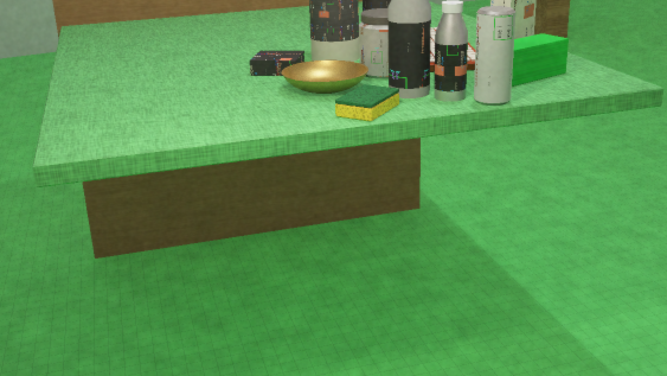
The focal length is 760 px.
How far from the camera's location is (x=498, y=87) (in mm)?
1078

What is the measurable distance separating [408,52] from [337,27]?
25.2 cm

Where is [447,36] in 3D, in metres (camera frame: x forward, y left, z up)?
(1.082, -0.162, 0.216)

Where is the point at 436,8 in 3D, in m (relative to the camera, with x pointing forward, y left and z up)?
(1.831, -0.248, 0.432)

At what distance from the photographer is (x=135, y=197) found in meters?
1.984

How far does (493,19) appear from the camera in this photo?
104.2cm

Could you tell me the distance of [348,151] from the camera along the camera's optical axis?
2111 millimetres

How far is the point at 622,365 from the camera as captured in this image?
1.530 meters

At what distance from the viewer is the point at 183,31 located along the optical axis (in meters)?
1.673

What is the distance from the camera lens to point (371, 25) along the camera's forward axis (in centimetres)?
121.9

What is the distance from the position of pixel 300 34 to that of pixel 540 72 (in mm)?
574

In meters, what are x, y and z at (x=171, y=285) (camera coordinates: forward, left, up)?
(1.875, 0.399, -0.238)

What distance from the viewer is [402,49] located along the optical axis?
111.3 cm

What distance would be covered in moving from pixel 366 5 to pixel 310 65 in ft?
0.669

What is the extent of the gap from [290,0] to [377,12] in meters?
0.718

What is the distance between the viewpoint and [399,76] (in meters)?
1.131
